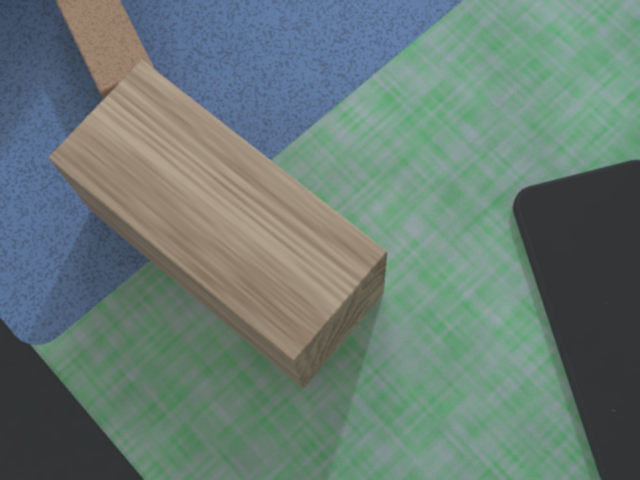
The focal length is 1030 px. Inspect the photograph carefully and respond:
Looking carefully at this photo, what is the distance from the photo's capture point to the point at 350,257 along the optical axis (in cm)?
42.7

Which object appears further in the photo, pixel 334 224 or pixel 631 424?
pixel 631 424

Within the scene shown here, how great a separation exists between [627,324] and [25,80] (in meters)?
0.326

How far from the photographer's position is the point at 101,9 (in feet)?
1.693

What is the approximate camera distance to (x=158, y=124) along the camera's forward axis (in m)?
0.447

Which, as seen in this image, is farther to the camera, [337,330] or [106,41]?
[106,41]

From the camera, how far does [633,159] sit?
20.17 inches

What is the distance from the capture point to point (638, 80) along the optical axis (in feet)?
1.721

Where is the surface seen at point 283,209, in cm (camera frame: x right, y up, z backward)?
(-1.5, 1.3, -43.4)

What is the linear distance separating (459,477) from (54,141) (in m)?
0.261

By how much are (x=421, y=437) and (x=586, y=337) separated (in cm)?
9.0

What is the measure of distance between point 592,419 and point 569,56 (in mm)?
186

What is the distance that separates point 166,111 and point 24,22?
0.479 ft

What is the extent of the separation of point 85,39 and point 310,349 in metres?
0.201

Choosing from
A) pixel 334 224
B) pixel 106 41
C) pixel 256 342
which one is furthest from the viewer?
pixel 106 41

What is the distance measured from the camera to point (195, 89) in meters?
0.532

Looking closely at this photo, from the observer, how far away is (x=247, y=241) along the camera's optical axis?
1.413 feet

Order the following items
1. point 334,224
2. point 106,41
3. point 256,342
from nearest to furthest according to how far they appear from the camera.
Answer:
point 334,224, point 256,342, point 106,41

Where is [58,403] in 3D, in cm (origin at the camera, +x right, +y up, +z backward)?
(-30.8, -19.3, -121.4)

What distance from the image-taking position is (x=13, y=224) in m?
0.515

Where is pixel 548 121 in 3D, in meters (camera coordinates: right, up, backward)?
(0.115, 0.060, -0.520)

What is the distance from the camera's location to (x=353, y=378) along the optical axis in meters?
0.487

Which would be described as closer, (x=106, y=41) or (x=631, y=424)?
(x=631, y=424)
